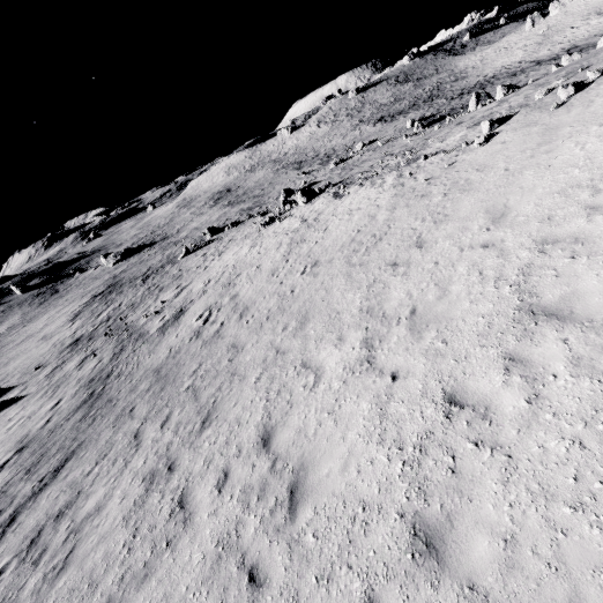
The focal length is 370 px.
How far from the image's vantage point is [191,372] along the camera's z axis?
1288cm

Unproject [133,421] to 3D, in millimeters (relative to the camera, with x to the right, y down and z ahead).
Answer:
(-5616, 3972, 11934)

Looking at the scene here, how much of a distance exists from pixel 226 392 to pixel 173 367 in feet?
14.9

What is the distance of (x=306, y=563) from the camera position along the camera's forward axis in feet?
17.5

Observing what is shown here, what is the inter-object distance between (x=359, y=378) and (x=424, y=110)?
6603cm

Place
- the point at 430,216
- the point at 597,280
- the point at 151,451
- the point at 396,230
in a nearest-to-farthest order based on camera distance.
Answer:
the point at 597,280 → the point at 151,451 → the point at 430,216 → the point at 396,230

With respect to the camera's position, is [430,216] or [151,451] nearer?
[151,451]

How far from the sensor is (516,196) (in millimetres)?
10069

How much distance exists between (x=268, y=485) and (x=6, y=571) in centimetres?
740

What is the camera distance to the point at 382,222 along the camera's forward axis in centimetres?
1470

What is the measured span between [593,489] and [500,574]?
1382mm

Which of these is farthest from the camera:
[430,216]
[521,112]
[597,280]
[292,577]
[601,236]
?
[521,112]

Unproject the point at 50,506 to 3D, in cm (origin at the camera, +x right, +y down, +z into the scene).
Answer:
(-710, 577, 995)

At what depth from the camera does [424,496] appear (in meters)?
5.23

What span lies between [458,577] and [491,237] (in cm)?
740

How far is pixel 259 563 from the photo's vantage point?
5706mm

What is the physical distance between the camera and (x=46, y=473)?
11650 mm

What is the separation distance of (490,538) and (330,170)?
4950cm

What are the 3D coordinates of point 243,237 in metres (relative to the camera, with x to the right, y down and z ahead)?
(-5.39, -5.82, 33.27)

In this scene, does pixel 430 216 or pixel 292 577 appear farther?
pixel 430 216

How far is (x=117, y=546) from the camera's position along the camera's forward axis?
7.50 metres

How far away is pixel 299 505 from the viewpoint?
620cm

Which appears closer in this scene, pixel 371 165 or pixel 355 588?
pixel 355 588
